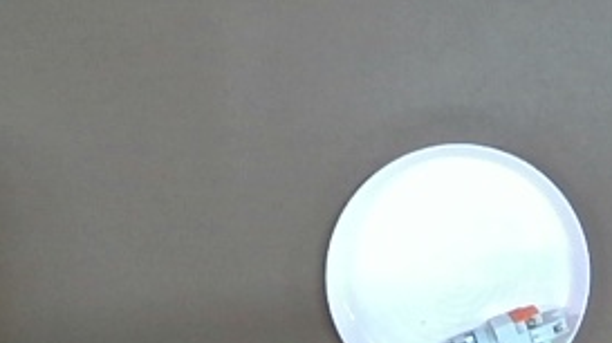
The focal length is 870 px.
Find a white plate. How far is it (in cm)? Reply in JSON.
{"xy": [460, 236], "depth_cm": 61.9}
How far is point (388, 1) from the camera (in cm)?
60.4
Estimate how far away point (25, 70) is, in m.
0.609
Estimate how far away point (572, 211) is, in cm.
61.9
